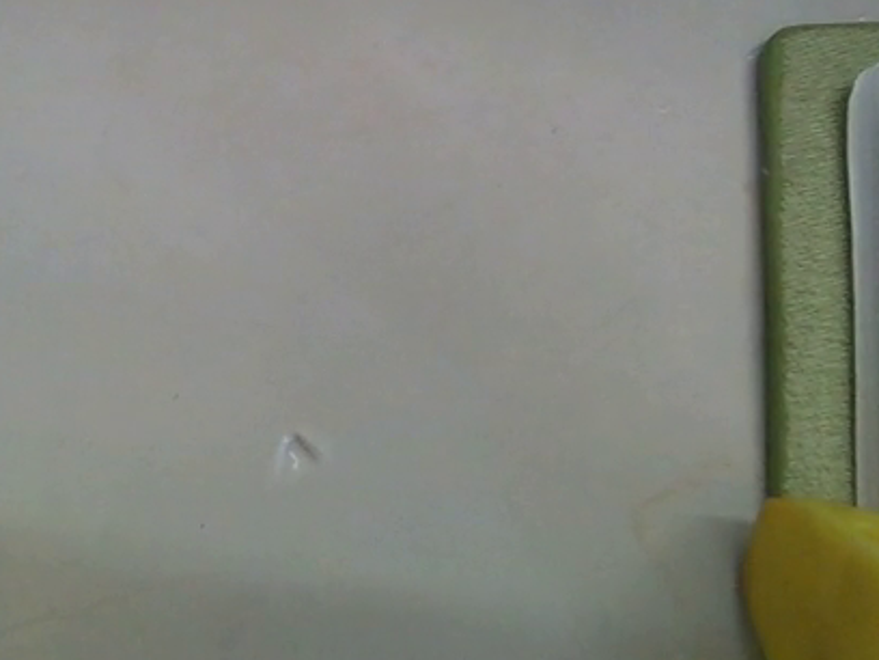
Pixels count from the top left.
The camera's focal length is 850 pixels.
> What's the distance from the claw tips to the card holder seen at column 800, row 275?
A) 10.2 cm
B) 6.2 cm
B) 6.2 cm
